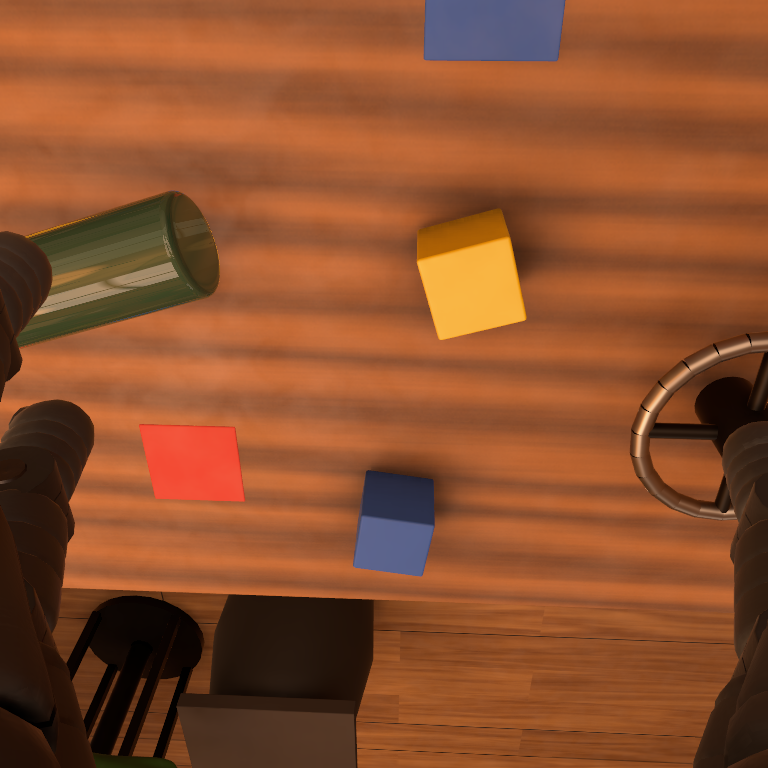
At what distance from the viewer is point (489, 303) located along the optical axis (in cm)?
40.3

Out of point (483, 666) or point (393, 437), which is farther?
point (483, 666)

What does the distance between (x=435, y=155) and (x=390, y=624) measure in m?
1.619

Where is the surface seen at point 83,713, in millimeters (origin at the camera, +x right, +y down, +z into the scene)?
(-922, 1011, 2112)

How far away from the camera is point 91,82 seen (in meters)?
0.400

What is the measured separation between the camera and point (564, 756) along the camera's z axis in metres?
2.114

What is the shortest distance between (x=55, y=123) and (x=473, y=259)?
263 millimetres

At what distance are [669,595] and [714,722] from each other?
0.568m

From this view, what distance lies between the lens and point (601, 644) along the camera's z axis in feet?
6.024

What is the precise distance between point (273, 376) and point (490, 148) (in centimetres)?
21.7

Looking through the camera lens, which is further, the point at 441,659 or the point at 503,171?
the point at 441,659

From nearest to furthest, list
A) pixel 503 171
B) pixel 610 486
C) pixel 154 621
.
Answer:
pixel 503 171, pixel 610 486, pixel 154 621

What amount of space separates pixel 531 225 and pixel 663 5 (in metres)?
0.134

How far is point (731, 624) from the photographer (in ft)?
5.815

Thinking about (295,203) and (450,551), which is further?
(450,551)

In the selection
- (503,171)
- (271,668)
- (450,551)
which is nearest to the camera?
(503,171)

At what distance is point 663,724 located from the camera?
2007 millimetres

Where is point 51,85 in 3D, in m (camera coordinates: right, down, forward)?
(-0.194, -0.174, 0.402)

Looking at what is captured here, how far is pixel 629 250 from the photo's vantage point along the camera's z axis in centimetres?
43.8

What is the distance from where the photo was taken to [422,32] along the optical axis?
37.9 cm

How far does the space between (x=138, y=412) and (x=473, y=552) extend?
0.967ft

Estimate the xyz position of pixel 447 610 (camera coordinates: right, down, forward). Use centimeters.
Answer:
(16.5, 59.0, 179.4)

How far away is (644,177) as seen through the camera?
1.358ft
